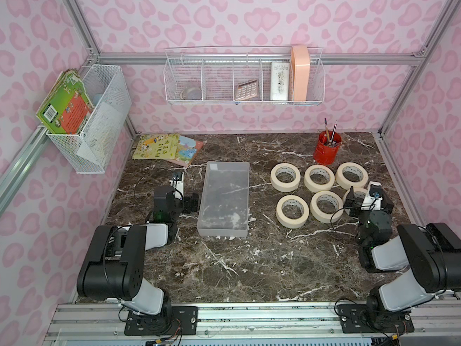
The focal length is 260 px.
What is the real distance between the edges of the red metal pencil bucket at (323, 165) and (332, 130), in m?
0.153
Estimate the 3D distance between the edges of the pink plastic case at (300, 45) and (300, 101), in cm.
18.3
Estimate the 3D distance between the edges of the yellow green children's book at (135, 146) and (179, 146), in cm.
19.9
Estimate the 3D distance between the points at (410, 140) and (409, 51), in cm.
35.5
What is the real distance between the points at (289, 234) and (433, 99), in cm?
72.5
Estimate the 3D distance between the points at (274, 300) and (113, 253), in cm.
50.5
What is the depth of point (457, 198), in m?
0.861
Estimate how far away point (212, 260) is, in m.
0.862
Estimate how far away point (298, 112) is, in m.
1.193
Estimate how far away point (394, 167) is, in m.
1.145
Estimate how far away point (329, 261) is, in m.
0.859
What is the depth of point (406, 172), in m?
1.120
